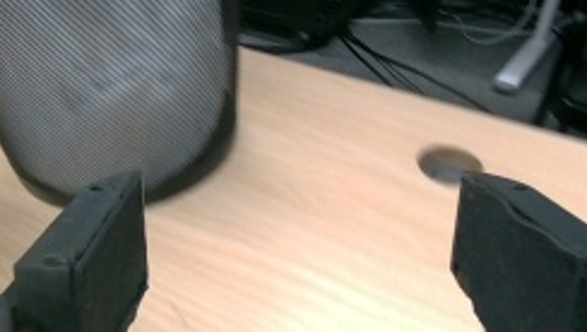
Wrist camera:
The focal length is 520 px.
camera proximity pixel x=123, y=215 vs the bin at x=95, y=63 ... Pixel x=123, y=215
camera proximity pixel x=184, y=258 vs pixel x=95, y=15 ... Pixel x=95, y=15
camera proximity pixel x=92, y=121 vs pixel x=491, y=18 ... Pixel x=92, y=121
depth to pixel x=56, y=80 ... 0.30 m
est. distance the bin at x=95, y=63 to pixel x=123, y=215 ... 0.24 m
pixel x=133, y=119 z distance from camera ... 0.33 m
